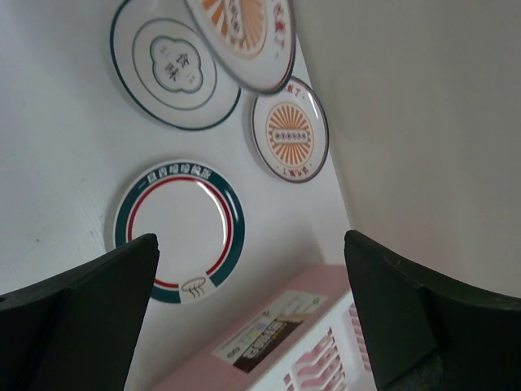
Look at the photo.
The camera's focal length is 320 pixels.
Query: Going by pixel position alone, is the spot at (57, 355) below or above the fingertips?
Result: below
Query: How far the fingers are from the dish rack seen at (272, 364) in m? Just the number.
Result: 0.222
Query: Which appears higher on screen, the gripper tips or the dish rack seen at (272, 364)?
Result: the gripper tips
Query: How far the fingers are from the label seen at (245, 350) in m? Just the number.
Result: 0.278
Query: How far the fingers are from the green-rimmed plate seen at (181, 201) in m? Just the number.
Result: 0.284
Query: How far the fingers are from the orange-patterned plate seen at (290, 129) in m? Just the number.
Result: 0.417
